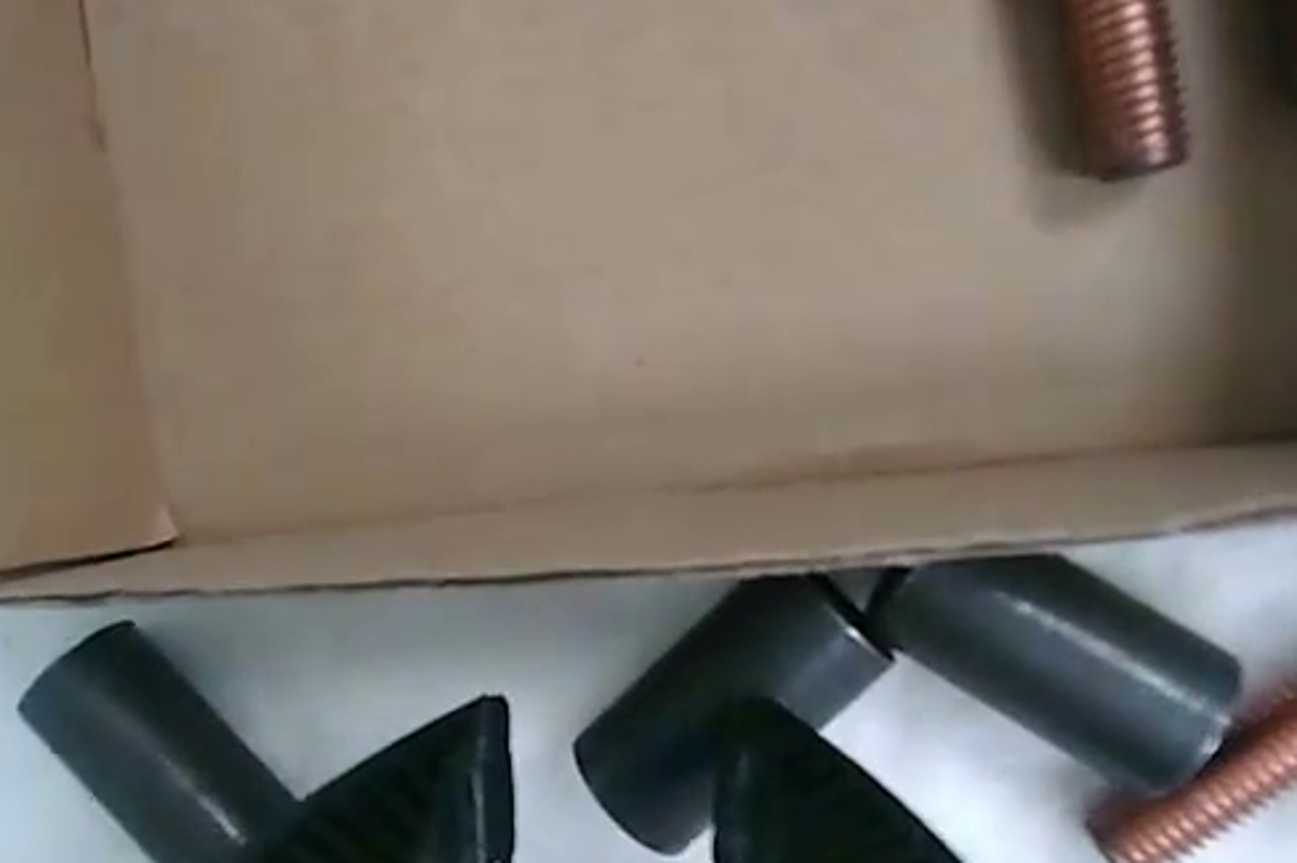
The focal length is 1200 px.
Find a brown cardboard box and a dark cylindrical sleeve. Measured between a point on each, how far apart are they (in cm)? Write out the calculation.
Brown cardboard box: pixel (510, 528), depth ≈ 13.2 cm
Dark cylindrical sleeve: pixel (736, 685), depth ≈ 13.5 cm
Offset in the image plane ≈ 3.1 cm
Depth offset = 13.5 - 13.2 = 0.3 cm
Distance = √(offset in the image plane² + depth offset²) = √(3.1² + 0.3²) = 3.1 cm
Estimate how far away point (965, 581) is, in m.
0.122
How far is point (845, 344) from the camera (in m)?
0.135
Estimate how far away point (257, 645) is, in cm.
16.0
